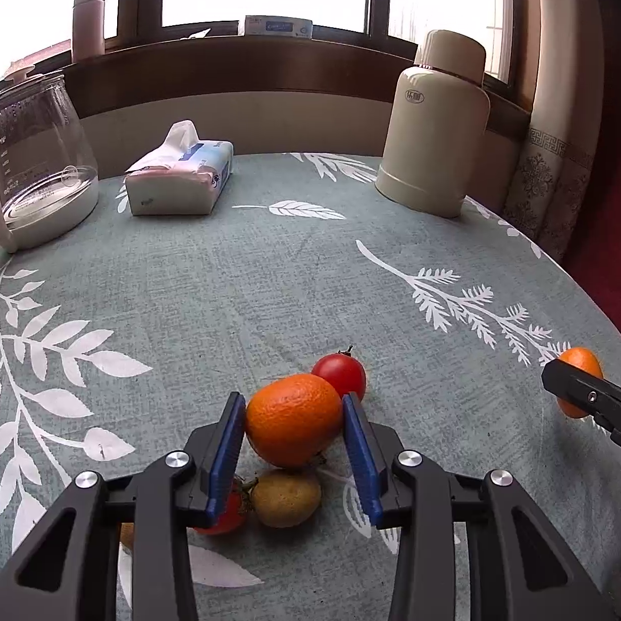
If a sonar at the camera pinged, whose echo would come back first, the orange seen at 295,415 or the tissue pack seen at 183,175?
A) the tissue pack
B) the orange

B)

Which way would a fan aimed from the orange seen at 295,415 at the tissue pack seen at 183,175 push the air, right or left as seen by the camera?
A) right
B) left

B)

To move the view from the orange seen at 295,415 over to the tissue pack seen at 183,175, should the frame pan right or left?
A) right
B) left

B)

